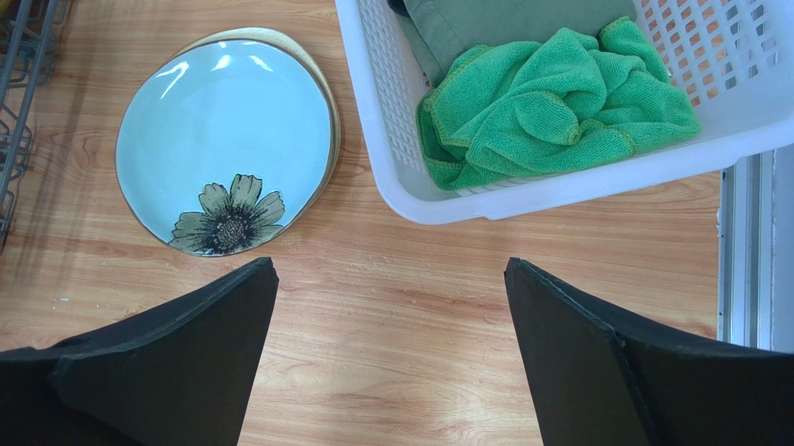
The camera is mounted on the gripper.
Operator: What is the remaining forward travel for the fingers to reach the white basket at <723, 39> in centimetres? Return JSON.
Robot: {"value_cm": 18.2}
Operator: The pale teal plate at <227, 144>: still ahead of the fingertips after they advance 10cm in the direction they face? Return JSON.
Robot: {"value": true}
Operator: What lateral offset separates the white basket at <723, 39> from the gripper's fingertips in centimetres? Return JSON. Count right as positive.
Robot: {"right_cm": 22.2}
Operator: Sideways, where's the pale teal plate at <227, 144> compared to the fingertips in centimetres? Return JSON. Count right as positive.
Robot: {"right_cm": -15.2}
